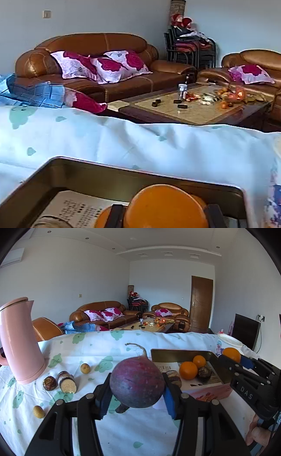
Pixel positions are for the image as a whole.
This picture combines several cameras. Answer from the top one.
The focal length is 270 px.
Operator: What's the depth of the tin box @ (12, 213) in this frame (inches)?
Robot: 8.0 in from the camera.
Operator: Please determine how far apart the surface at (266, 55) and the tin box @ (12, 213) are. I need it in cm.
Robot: About 391.9 cm.
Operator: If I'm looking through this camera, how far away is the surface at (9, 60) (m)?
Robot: 2.530 m from the camera.
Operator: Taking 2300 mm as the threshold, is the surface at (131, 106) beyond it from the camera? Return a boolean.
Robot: false
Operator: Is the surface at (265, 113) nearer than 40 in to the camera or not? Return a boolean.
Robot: false
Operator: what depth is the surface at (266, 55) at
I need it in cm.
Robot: Around 348.8 cm.
